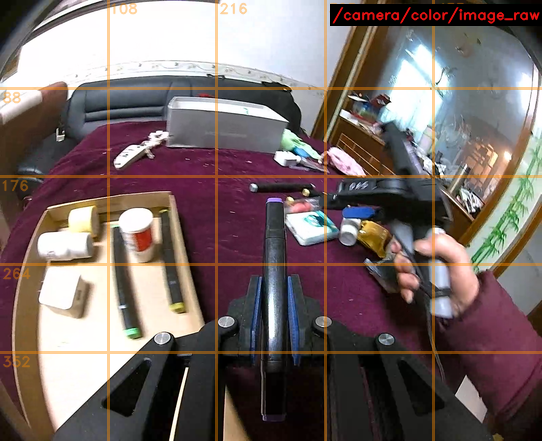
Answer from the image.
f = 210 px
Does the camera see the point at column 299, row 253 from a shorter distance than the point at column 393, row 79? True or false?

true

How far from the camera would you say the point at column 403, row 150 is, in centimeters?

~18.4 cm

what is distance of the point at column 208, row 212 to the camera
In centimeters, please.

~30.2 cm

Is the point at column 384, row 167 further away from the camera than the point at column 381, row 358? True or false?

true

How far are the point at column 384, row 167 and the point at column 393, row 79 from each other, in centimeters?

~96.7 cm

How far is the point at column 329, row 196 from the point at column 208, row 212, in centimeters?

~17.7 cm

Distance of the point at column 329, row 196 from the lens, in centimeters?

~27.3 cm

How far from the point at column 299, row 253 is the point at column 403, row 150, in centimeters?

~19.6 cm

